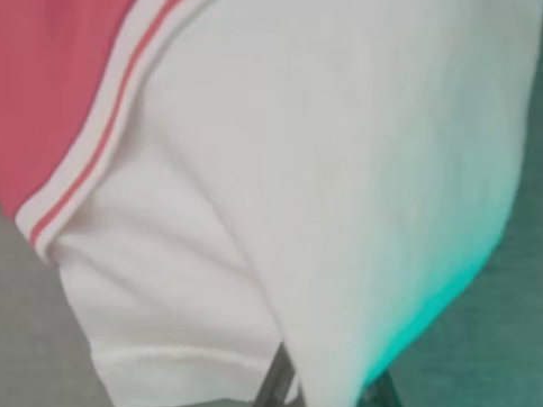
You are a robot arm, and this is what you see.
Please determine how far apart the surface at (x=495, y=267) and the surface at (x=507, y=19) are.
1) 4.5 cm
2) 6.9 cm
1
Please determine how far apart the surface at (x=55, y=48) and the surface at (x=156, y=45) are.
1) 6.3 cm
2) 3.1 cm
1
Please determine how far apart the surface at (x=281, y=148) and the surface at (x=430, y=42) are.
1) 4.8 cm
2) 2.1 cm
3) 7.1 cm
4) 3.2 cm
4
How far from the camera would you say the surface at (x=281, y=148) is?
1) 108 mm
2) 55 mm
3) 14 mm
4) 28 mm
1
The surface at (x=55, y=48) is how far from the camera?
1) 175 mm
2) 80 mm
1
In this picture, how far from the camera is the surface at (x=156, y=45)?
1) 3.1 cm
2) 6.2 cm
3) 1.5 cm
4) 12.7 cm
4
